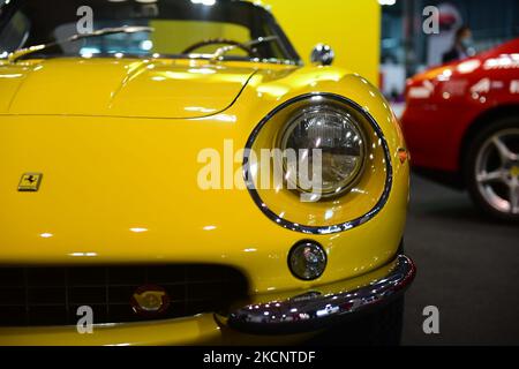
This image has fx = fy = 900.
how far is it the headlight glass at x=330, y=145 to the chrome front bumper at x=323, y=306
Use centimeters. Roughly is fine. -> 33 cm.
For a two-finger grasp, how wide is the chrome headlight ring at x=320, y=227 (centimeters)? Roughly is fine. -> 28 cm.
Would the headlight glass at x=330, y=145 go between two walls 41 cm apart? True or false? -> True.
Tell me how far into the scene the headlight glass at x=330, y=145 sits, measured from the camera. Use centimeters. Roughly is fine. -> 181 cm.
